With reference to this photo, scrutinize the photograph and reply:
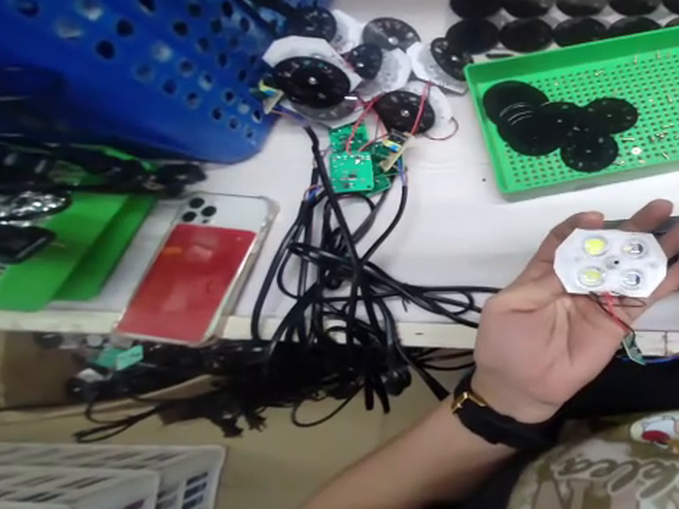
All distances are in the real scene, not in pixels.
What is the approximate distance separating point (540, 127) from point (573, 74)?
0.070 metres

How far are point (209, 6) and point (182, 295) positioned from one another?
297mm

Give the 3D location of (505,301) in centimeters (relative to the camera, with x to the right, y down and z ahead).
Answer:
(8.1, 3.5, 24.6)

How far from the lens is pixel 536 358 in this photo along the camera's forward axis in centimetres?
23.9

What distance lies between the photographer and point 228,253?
500mm

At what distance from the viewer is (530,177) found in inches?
13.14

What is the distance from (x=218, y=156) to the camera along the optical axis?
0.457 metres

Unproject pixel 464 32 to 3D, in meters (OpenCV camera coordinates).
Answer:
(0.096, -0.263, 0.397)

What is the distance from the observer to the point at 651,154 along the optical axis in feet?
0.948

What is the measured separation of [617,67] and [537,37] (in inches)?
3.41

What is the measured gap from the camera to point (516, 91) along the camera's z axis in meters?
0.353

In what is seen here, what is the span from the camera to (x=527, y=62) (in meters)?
0.346

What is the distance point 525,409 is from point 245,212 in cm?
29.8

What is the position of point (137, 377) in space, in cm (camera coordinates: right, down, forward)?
(-23.7, 21.3, 86.2)

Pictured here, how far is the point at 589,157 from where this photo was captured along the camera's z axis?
0.313 metres

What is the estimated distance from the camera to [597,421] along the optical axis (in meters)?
0.285
